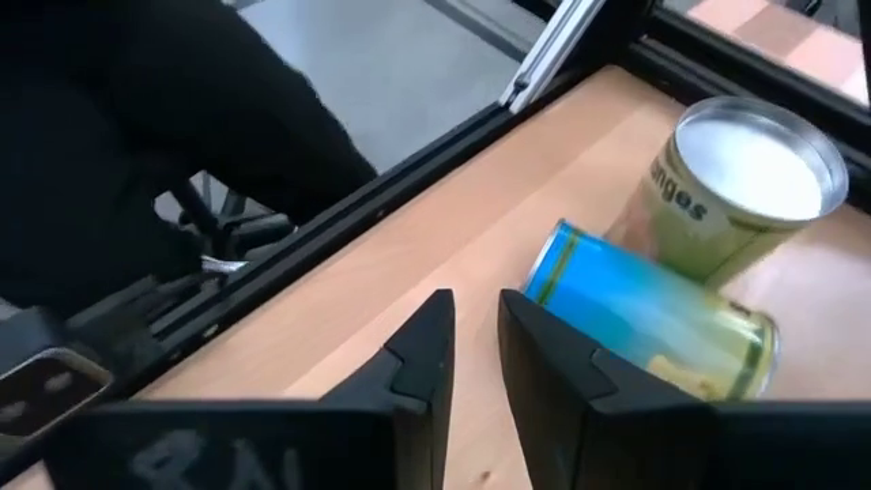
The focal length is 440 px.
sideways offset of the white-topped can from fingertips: 11 centimeters right
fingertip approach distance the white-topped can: 8 centimeters
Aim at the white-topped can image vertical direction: Up
